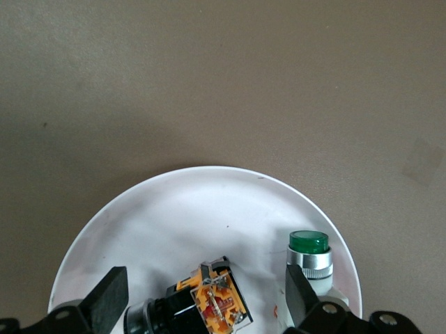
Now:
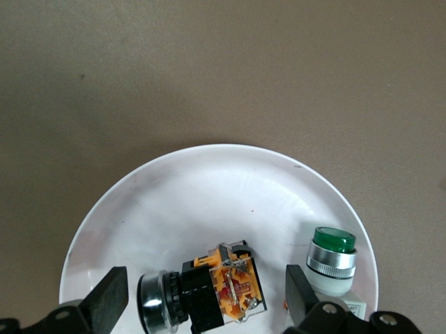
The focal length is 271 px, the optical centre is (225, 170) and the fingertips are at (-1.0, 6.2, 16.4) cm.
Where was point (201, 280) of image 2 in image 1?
[184, 303]
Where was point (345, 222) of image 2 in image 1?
[318, 223]
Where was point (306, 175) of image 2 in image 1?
[272, 185]
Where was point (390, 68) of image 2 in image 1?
[335, 71]
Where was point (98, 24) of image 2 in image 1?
[53, 73]
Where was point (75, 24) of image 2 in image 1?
[31, 76]
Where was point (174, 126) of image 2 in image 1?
[140, 157]
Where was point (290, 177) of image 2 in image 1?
[258, 188]
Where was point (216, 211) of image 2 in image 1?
[193, 232]
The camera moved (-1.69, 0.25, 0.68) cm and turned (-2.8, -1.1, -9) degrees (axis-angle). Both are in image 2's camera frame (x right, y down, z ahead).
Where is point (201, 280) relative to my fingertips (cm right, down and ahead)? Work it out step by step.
In image 1: (184, 303)
Lens distortion: small
With the camera's turn undone = (184, 303) rotated by (2.8, 1.1, 9) degrees = (171, 279)
Parallax in x = 171 - 201 = -30 px
Pixels from centre = 171 - 225 = -54 px
Depth = (focal length * move right - pixels from centre * move ahead) / parallax = (271 * (-1.69) - (-54) * 0.68) / (-30) = (-457.99 - (-36.72)) / (-30) = -421.27 / (-30) = 14.0 cm
Right of the camera = (x - centre x) * depth / focal length = (201 - 225) * 14.0 / 271 = -1.2 cm
Down from the camera = (y - centre y) * depth / focal length = (280 - 170) * 14.0 / 271 = 5.7 cm
Offset = (right, down, depth) - fingertips = (-1.2, 5.7, 14.0) - (-1.0, 6.2, 16.4) = (-0.2, -0.5, -2.4) cm
Between the fingers? yes
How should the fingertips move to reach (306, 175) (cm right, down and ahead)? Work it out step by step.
In image 1: (272, 185)
Lens distortion: small
With the camera's turn undone = (272, 185) rotated by (2.8, 1.1, 9) degrees = (275, 179)
Parallax in x = 275 - 306 = -31 px
Pixels from centre = 275 - 225 = 50 px
Depth = (focal length * move right - pixels from centre * move ahead) / parallax = (271 * (-1.69) - 50 * 0.68) / (-31) = (-457.99 - 34) / (-31) = -491.99 / (-31) = 15.9 cm
Right of the camera = (x - centre x) * depth / focal length = (306 - 225) * 15.9 / 271 = 4.8 cm
Down from the camera = (y - centre y) * depth / focal length = (175 - 170) * 15.9 / 271 = 0.3 cm
Offset = (right, down, depth) - fingertips = (4.8, 0.3, 15.9) - (-1.0, 6.2, 16.4) = (5.8, -5.9, -0.5) cm
Between the fingers? no
